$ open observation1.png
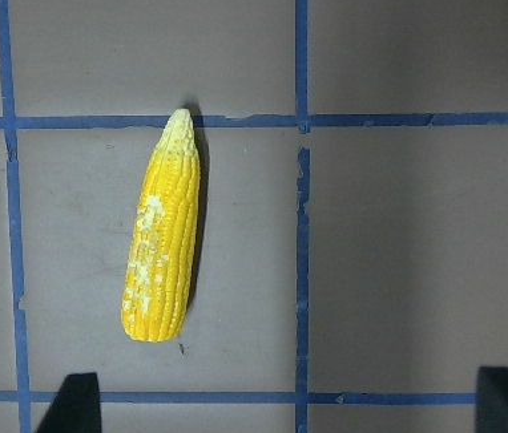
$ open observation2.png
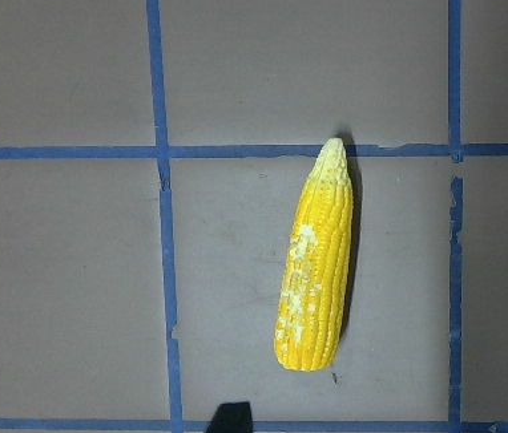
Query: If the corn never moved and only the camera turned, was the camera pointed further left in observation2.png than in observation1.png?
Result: yes
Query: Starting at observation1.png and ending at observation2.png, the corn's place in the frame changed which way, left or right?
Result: right
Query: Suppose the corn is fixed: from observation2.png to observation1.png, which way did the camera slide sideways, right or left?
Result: right
